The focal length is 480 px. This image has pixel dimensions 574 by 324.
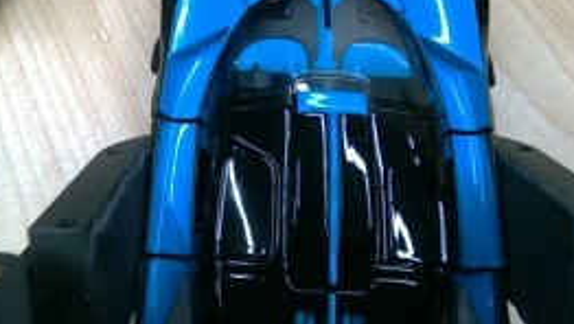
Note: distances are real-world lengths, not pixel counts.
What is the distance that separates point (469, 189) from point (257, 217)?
0.035 meters

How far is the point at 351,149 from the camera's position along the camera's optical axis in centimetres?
7.8

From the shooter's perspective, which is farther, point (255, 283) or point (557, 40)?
point (557, 40)

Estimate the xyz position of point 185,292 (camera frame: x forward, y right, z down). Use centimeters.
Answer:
(7.6, -1.6, 2.0)

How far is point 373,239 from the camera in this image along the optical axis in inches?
2.99

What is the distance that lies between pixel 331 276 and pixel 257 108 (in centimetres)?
3.0

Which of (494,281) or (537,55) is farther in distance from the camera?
(537,55)

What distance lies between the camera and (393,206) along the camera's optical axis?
0.254 feet

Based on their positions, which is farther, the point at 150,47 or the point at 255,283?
the point at 150,47

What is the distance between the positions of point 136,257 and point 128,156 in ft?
0.055

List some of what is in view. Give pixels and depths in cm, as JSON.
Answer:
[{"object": "blue toy car", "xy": [325, 88], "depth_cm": 8.0}]

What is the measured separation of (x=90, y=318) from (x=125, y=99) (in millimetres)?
63

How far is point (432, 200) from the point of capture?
79 millimetres

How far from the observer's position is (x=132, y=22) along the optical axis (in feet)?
0.384

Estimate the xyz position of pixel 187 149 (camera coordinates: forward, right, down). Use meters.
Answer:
(0.080, -0.017, -0.002)

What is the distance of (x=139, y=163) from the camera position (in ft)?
0.257

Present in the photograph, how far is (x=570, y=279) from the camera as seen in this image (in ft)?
0.220

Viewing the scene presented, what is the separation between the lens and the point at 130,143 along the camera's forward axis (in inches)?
3.35
